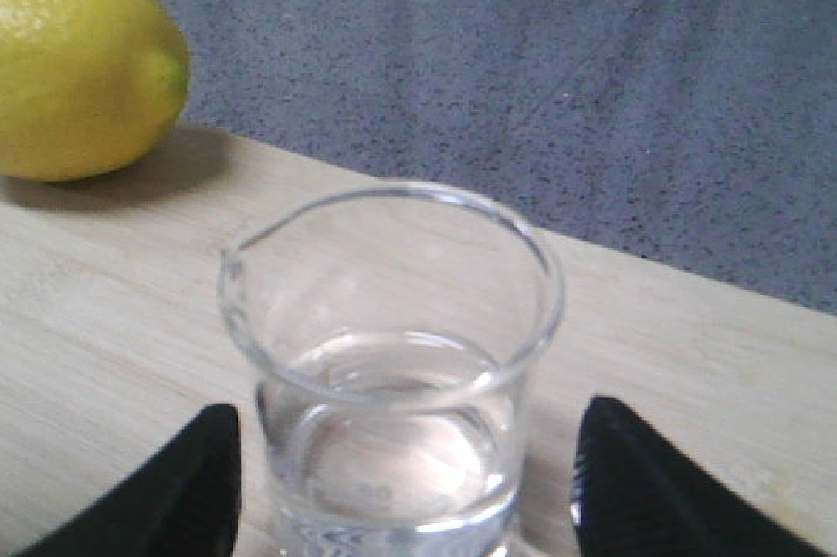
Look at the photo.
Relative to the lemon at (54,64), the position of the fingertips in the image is lower.
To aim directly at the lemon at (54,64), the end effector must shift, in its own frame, up.
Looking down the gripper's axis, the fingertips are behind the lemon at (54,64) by 0.102 metres.
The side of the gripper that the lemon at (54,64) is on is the left.
